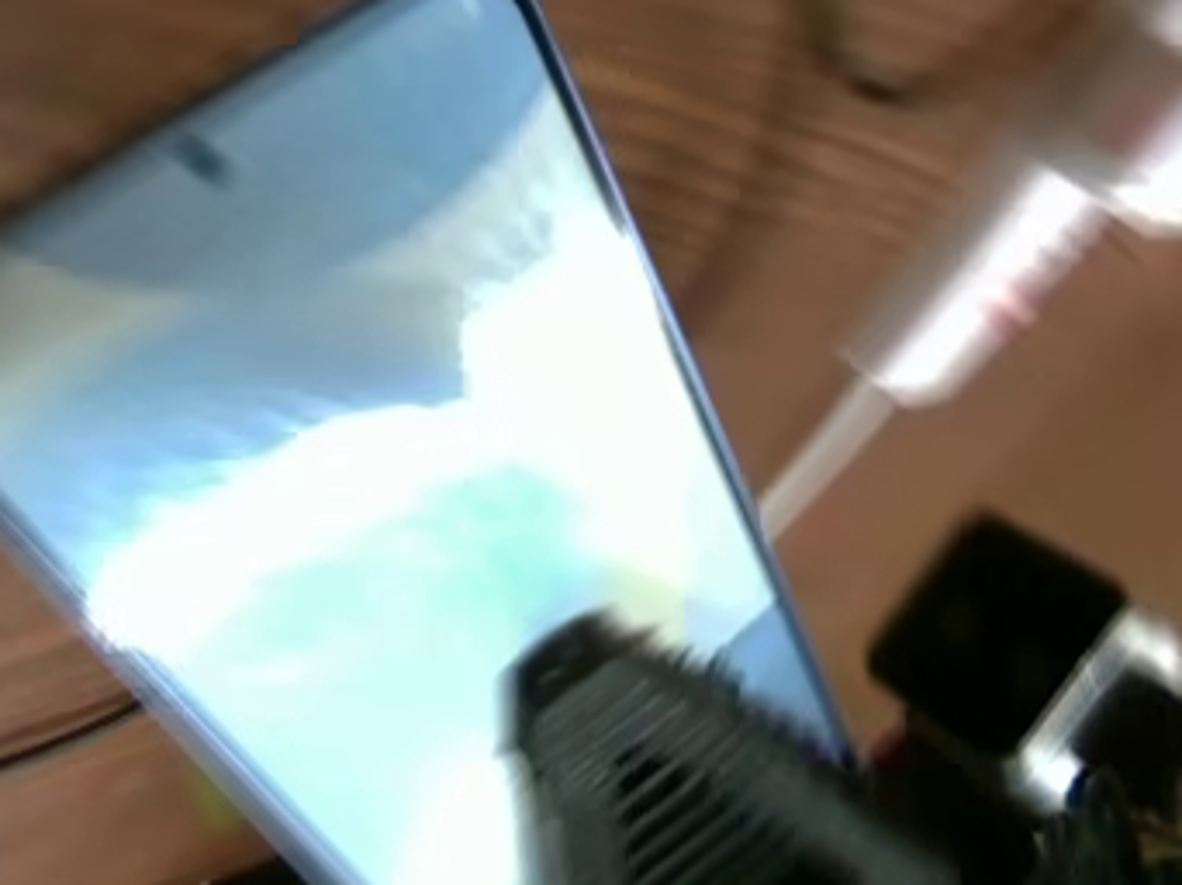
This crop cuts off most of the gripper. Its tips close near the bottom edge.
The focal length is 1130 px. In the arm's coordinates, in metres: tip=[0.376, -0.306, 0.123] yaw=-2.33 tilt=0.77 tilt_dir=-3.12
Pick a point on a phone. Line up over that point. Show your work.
Phone: at (298, 388)
Going straight down, the gripper lands at: (234, 421)
Gap right in the picture ≈ 0.008 m
Gap up in the picture ≈ 0.001 m
Picture right, in the arm's axes = (cos(yaw), sin(yaw)) = (cos(-2.33), sin(-2.33)) = (-0.688, -0.725)
Picture up, in the arm's axes = (-sin(yaw), cos(yaw)) = (0.725, -0.688)
Move = gap right × picture right + gap up × picture up = 0.008 × (-0.688, -0.725) + 0.001 × (0.725, -0.688) = (-0.005, -0.006) m
New position = tip + move = (0.376, -0.306) + (-0.005, -0.006) = (0.371, -0.312) m
Length of the move = √((-0.005)² + (-0.006)²) = 0.008 m
Lined up before moving (within 0.02 m)? 0.008 < 0.02, so yes
